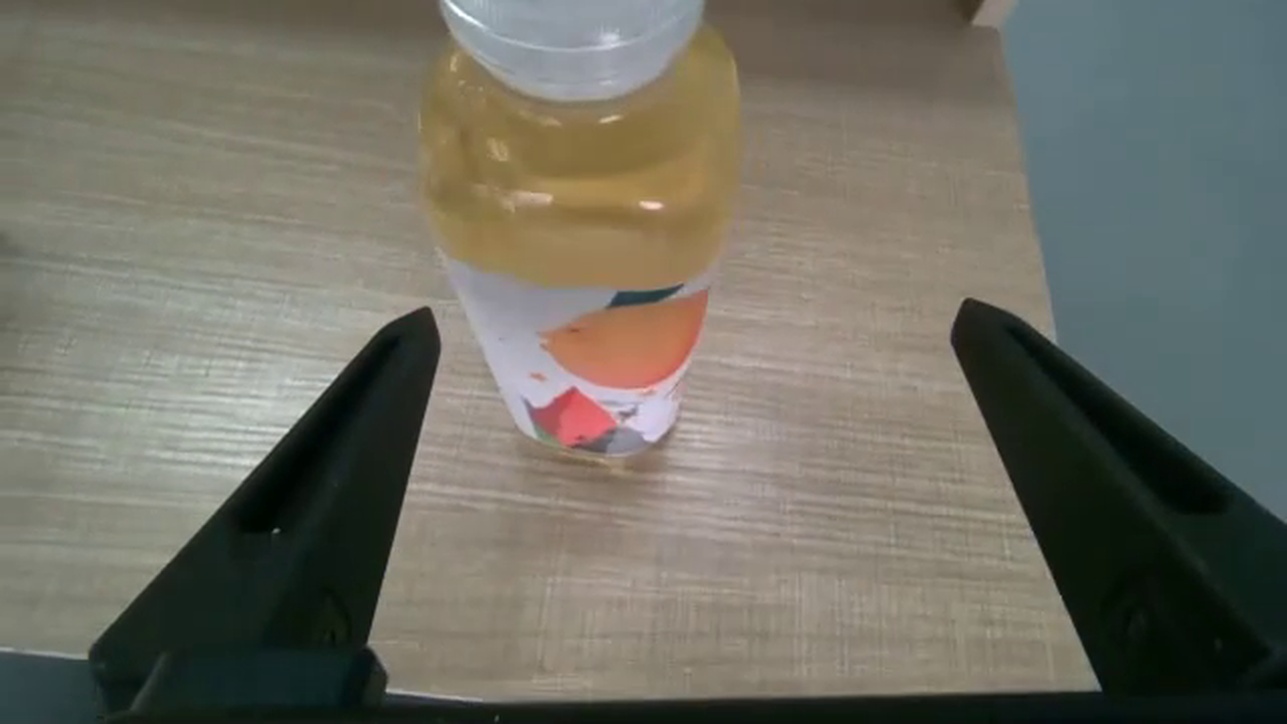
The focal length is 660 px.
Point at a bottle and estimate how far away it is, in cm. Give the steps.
Location: (584, 222)
Edges: (433, 228), (722, 228)
Apparent span = 722 - 433 = 289 px
Physical span ≈ 5.7 cm
Depth = focal length * physical span / apparent span = 660 * 5.7 / 289 = 13.0 cm
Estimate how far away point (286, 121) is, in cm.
30.4
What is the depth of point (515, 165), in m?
0.114
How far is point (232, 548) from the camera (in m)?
0.073
